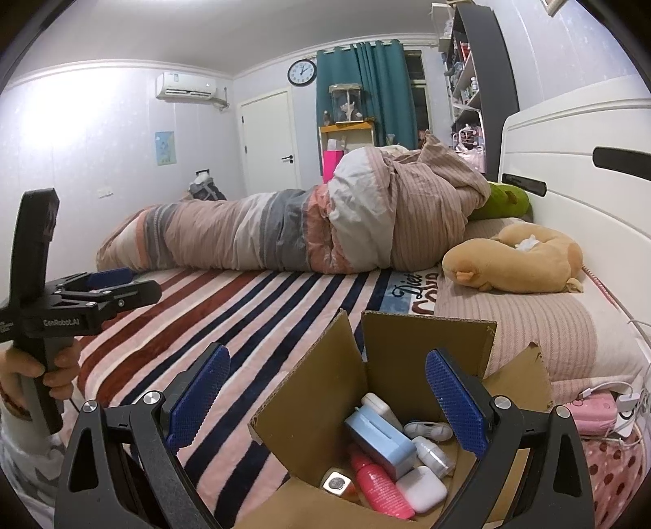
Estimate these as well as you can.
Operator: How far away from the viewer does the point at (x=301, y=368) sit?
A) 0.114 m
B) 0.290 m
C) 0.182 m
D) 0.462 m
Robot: C)
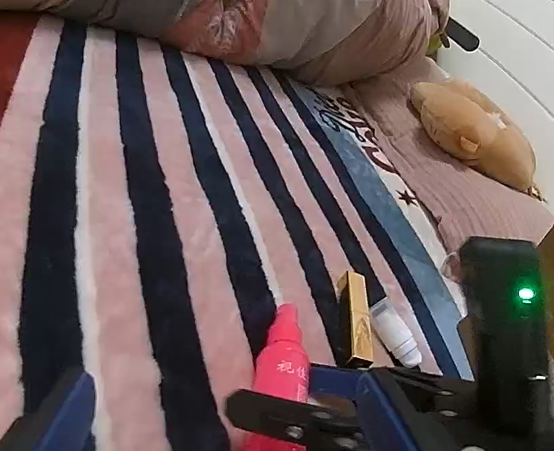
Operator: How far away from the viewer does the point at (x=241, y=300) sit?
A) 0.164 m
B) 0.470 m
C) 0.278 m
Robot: C)
